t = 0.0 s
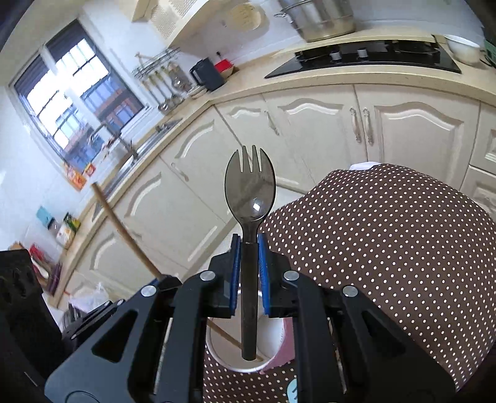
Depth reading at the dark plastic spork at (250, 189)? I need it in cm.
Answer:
12 cm from the camera.
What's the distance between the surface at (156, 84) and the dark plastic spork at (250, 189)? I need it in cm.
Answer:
Straight line: 160 cm.
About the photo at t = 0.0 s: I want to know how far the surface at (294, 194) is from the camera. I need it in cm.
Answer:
The depth is 130 cm.
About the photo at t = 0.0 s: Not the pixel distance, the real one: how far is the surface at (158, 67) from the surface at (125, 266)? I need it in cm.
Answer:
Straight line: 149 cm.
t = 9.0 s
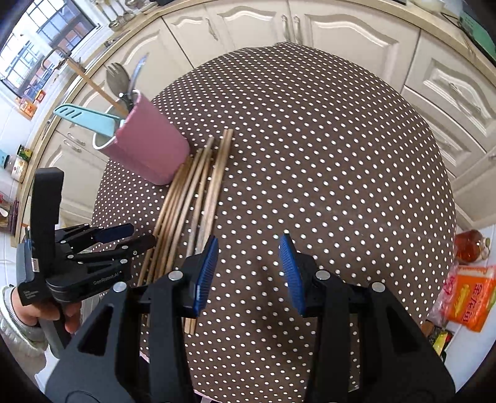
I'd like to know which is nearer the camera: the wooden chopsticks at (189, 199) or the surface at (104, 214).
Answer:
The closer one is the wooden chopsticks at (189, 199).
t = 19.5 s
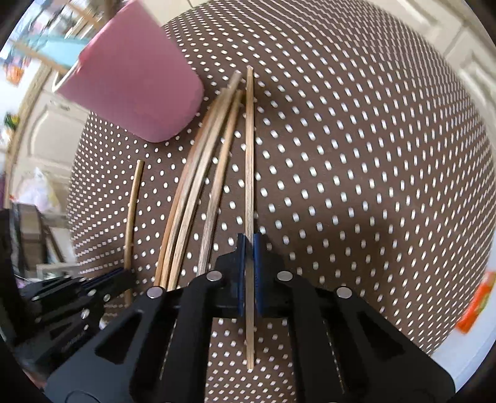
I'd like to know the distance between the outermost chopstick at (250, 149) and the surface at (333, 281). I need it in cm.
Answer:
Roughly 10 cm in a straight line.
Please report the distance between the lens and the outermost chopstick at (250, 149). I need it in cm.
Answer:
Close to 12 cm.
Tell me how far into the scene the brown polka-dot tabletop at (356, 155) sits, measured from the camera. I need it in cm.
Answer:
11 cm, roughly.
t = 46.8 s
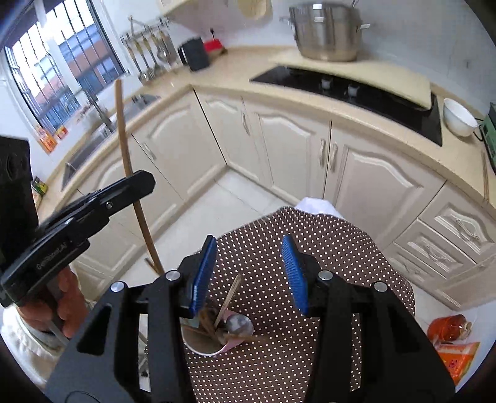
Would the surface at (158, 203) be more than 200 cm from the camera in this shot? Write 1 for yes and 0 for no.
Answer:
0
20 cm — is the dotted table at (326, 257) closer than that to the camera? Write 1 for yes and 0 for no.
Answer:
0
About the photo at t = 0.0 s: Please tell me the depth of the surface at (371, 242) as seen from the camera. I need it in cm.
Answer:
Close to 22 cm.
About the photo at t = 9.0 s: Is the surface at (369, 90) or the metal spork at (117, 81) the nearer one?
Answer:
I'd say the metal spork at (117, 81).
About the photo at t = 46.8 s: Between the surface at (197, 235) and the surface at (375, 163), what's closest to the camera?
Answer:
The surface at (375, 163) is nearer the lens.
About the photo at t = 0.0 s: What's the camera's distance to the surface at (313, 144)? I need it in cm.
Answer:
About 76 cm from the camera.
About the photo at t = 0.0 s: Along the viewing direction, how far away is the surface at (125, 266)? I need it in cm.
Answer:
The surface at (125, 266) sits about 90 cm away.
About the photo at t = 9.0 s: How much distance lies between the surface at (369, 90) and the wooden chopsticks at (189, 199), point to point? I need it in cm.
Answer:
About 30 cm, straight-line.
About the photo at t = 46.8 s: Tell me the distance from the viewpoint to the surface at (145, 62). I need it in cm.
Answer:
Depth: 106 cm.
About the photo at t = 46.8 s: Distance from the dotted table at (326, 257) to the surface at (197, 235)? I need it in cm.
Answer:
Estimated: 106 cm.
